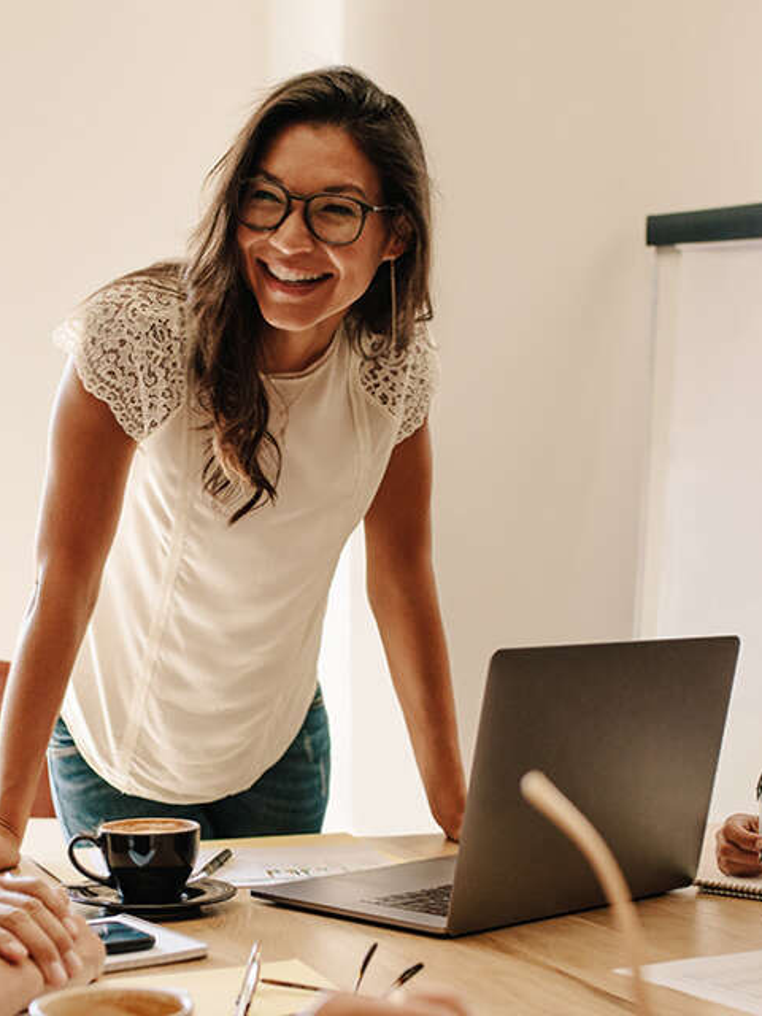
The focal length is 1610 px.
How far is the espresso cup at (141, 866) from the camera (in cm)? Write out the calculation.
Opposite edges: (67, 854), (198, 854)
Real span ≈ 11.9 cm
Apparent span = 198 - 67 = 131 px
Depth = focal length · real span / apparent span = 1610 · 11.9 / 131 = 146.3 cm
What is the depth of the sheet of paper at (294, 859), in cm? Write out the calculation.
Opposite edges: (214, 878), (392, 851)
Real span ≈ 19.4 cm
Apparent span = √((392 - 214)² + (878 - 851)²) = 180 px
Depth = focal length · real span / apparent span = 1610 · 19.4 / 180 = 173.5 cm
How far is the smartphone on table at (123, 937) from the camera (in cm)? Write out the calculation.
Opposite edges: (99, 937), (154, 937)
Real span ≈ 4.6 cm
Apparent span = 154 - 99 = 55 px
Depth = focal length · real span / apparent span = 1610 · 4.6 / 55 = 134.7 cm
